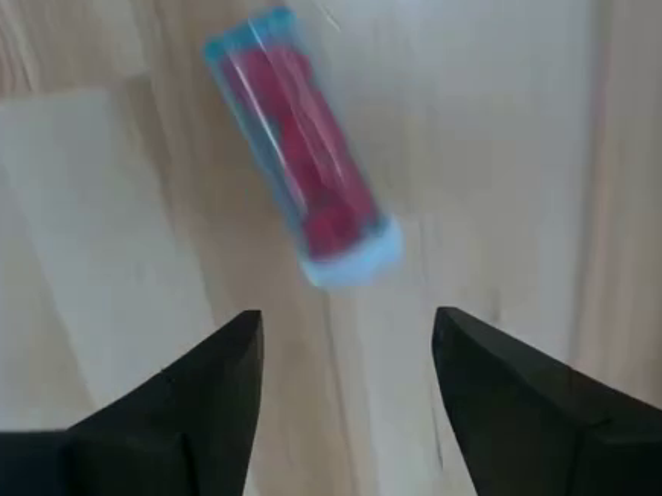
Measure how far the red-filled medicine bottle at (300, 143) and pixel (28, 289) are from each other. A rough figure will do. That's roughly 9cm.
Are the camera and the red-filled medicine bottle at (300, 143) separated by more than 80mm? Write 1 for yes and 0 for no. 1
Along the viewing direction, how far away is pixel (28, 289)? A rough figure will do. Close to 14cm.
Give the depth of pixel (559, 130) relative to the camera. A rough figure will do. It's roughly 14cm from the lens.
